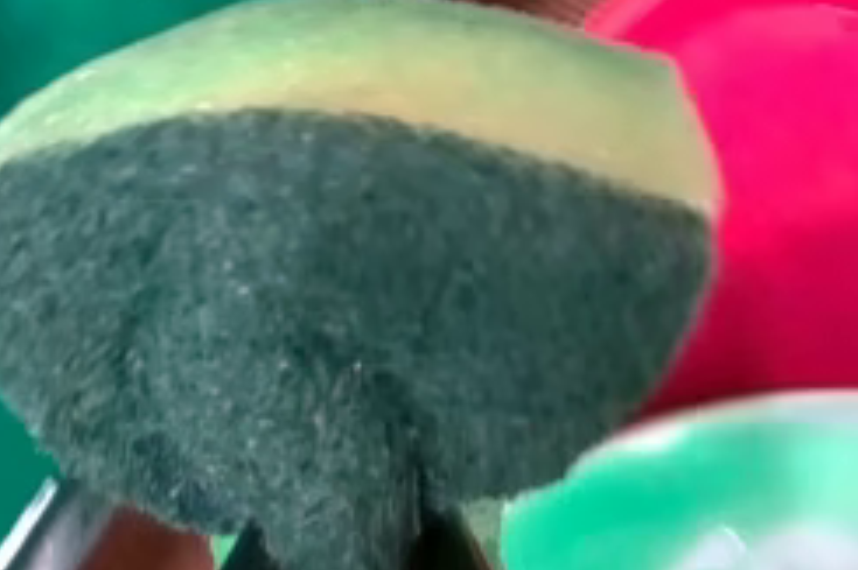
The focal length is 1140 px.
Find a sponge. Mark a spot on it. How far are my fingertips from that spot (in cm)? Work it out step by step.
Where the fingertips would meet: pixel (352, 562), depth ≈ 9.5 cm
Sponge: pixel (316, 243), depth ≈ 7.2 cm
Ahead = object depth - fingertip depth = 7.2 - 9.5 = -2.3 cm
Right of the fingertips ≈ -0.2 cm
Down from the fingertips ≈ -2.9 cm
Distance = √(ahead² + right² + down²) = √((-2.3)² + (-0.2)² + (-2.9)²) = 3.7 cm
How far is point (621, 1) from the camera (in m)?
0.178
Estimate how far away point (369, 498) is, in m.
0.075
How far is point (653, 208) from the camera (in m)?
0.070
